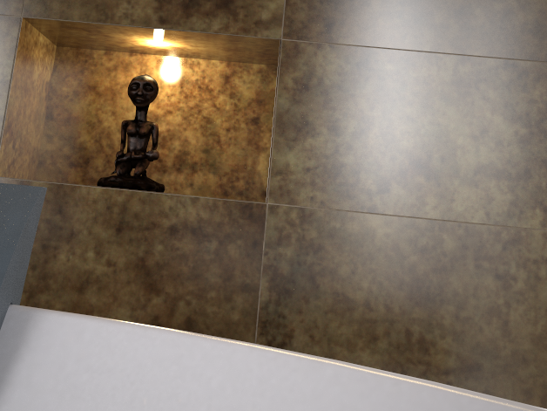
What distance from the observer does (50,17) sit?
5.33 ft

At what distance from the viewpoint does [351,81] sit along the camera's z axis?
1.63 m

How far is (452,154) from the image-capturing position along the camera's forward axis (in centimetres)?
163

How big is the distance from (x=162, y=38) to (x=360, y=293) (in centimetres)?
71

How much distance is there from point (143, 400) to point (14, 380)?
0.44ft

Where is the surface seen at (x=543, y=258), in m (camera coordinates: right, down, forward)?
(0.55, 0.10, 1.63)

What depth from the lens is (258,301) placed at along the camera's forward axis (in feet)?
5.31

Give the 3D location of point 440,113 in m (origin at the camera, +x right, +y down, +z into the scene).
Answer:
(0.36, -0.20, 1.63)

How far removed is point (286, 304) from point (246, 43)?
57 centimetres

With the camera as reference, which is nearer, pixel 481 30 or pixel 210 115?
pixel 481 30

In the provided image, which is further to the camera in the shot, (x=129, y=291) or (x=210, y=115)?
(x=210, y=115)

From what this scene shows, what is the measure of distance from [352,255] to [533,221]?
0.38 metres

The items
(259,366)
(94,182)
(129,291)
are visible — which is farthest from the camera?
(94,182)

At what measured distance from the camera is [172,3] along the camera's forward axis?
1.63m

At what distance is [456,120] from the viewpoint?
1.63m

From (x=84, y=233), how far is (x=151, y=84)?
1.17 feet

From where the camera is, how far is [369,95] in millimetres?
1631

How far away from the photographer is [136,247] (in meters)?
1.62

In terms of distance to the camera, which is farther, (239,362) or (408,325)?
(408,325)

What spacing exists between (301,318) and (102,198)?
18.9 inches

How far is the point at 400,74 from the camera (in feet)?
5.36

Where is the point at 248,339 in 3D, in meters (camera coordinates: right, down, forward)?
(-0.05, 0.26, 1.62)

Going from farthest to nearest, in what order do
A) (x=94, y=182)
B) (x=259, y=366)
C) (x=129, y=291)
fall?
(x=94, y=182), (x=129, y=291), (x=259, y=366)
